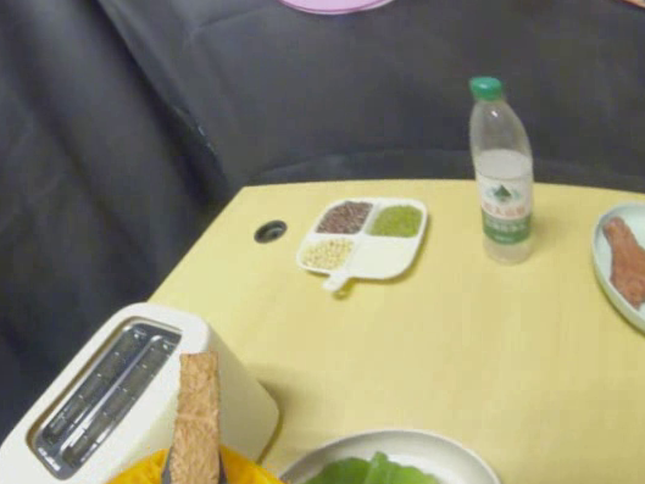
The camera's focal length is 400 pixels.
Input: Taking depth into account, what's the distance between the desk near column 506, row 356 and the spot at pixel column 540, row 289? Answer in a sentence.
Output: From the desk near column 506, row 356 to the spot at pixel column 540, row 289 it is 104 mm.
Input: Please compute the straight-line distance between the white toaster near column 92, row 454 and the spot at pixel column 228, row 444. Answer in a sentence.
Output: The direct distance between the white toaster near column 92, row 454 and the spot at pixel column 228, row 444 works out to 117 mm.
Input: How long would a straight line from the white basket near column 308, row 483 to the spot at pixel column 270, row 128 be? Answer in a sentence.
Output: I don't see a white basket.
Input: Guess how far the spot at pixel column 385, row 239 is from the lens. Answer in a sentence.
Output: Looking through the camera, the spot at pixel column 385, row 239 is about 506 mm away.
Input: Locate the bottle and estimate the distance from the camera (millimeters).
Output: column 502, row 173, 360 mm
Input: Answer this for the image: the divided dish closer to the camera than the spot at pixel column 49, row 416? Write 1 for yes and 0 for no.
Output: 0
